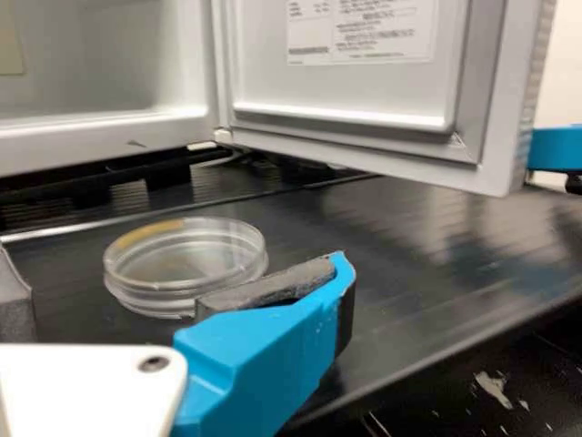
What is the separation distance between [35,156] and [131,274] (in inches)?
6.94

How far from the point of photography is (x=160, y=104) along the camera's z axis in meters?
0.55

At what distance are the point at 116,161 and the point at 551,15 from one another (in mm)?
376

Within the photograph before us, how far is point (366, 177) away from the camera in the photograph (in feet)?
1.56

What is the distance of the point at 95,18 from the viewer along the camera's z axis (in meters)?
0.59

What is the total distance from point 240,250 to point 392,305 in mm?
105

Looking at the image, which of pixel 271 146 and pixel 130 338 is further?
pixel 271 146

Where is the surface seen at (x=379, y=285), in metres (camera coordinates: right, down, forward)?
(0.055, 0.042, 0.244)

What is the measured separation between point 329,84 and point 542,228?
20.8 cm

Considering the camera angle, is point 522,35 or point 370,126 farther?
point 370,126

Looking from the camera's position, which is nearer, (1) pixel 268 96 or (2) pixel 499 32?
(2) pixel 499 32

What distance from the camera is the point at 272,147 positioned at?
436 millimetres

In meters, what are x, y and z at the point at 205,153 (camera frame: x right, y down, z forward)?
(-0.101, -0.076, 0.504)

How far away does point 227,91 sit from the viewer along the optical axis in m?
0.48

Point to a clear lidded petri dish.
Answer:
(186, 264)

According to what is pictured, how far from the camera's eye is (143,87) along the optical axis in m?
0.56

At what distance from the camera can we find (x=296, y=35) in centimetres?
37.4

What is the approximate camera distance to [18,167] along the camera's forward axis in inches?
13.25
